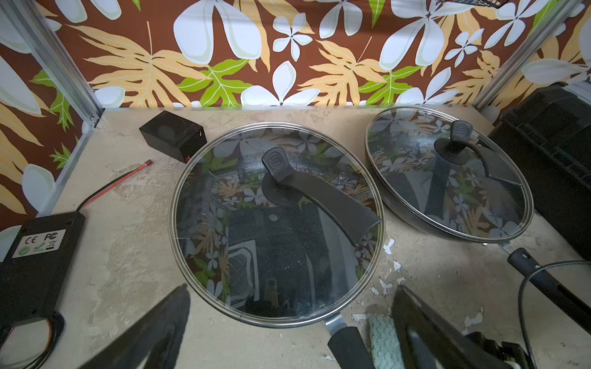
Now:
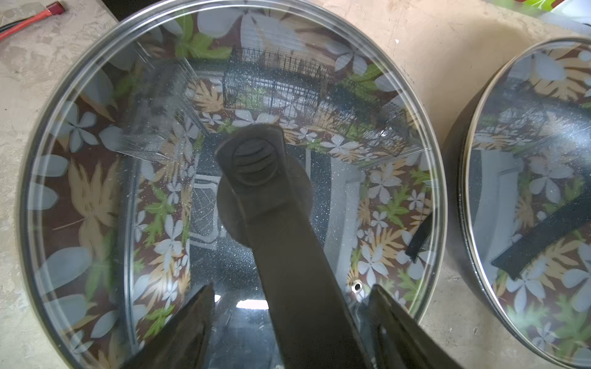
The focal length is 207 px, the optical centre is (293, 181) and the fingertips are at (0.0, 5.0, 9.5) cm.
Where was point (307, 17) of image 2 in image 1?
[280, 127]
